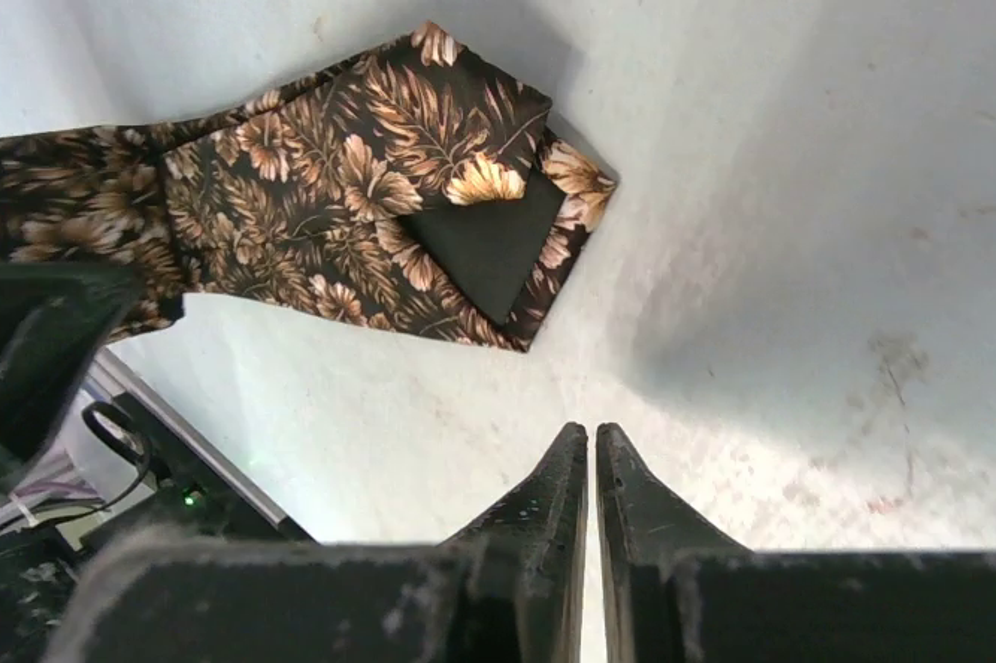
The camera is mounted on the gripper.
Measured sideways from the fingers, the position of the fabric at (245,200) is 107 millimetres left.
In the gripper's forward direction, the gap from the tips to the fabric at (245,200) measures 83 millimetres.
